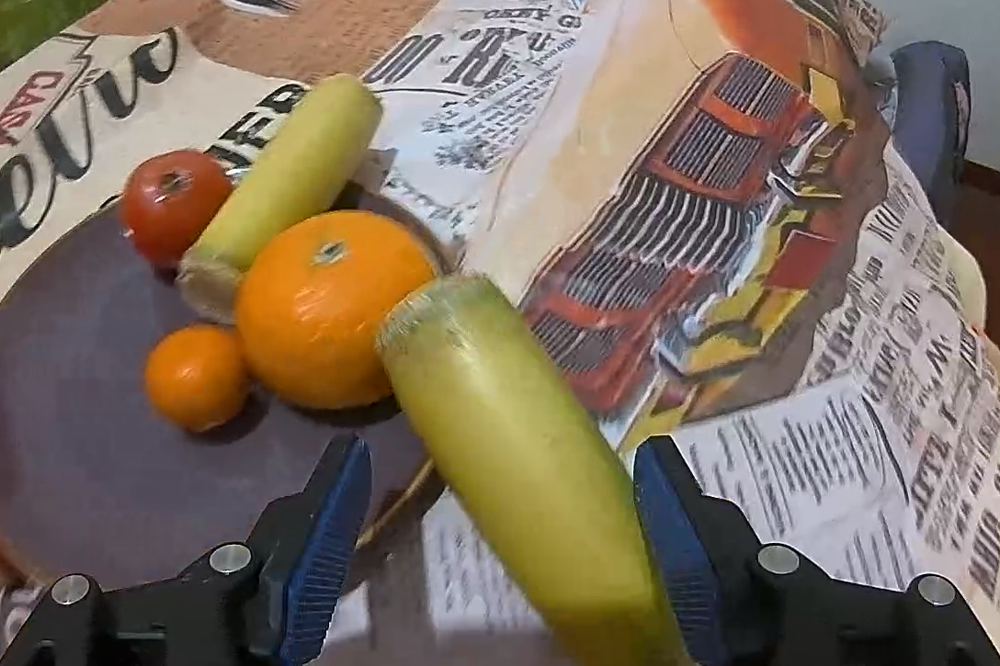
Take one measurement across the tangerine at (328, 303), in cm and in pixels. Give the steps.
True size ≈ 6.1 cm
Edges: (290, 402), (364, 211)
Apparent size = sqrt((364 - 290)^2 + (402 - 211)^2) = 205 px
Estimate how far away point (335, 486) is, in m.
0.09
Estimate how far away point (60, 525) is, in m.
0.13
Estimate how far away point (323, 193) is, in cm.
20.6
